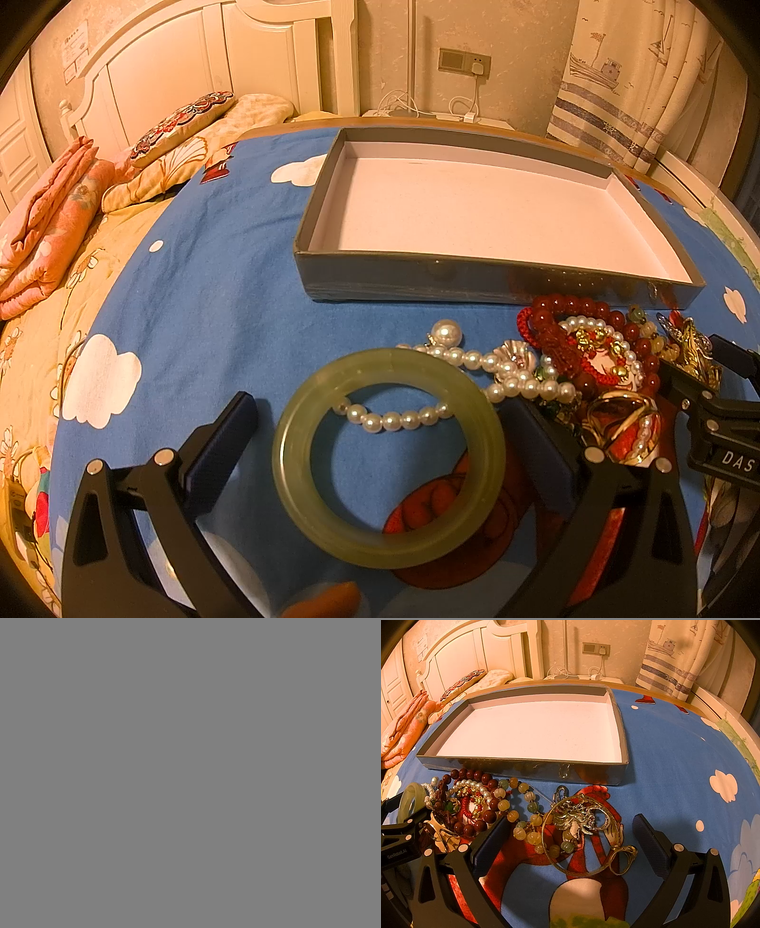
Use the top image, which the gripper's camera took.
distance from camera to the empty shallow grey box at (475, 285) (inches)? 5.1 inches.
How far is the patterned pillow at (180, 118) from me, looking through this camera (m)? 0.518 meters.
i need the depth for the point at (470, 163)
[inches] 9.2 inches.
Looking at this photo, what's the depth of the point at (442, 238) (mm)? 171 millimeters.
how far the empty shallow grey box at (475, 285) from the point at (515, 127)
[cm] 107.2 centimeters.
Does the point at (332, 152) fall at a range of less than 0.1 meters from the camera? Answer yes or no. No.
